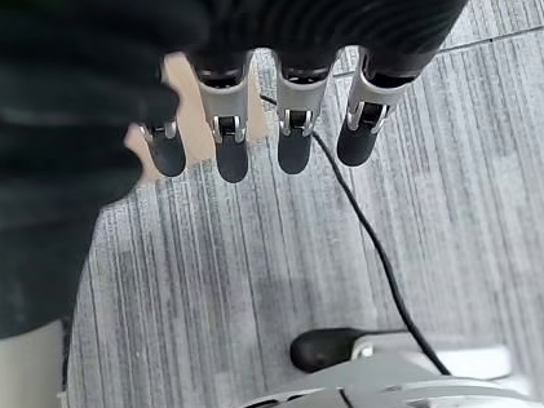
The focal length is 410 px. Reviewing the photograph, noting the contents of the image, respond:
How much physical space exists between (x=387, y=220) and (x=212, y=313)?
295mm

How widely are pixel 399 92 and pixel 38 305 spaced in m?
0.128

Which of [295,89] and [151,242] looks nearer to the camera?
[295,89]

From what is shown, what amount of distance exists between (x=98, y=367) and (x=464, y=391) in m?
0.589

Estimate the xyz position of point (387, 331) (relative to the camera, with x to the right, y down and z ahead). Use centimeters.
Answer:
(16.4, 18.5, 60.1)

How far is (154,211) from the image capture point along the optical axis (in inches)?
25.69

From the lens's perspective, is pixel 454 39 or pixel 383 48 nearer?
pixel 383 48

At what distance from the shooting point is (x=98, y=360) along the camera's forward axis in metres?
0.603

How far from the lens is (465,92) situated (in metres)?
0.669

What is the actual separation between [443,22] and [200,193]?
0.575 m

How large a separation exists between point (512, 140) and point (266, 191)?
0.349 metres

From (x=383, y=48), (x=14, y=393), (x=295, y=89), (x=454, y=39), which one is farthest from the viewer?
(x=454, y=39)

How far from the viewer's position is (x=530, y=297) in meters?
0.604

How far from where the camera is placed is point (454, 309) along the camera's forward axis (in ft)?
1.980

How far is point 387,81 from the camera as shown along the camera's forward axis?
13.6 cm

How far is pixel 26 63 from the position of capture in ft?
0.145

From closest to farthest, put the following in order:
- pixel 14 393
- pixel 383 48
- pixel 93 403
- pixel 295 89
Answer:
pixel 14 393
pixel 383 48
pixel 295 89
pixel 93 403

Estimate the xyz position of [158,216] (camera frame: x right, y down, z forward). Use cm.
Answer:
(-18.6, 1.9, 65.1)

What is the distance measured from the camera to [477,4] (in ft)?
2.284

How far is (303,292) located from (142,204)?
29.5 cm

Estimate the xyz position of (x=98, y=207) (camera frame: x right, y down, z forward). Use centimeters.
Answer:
(-2.9, 0.0, 6.5)

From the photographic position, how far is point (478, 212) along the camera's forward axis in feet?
2.070

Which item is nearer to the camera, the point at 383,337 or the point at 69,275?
the point at 69,275
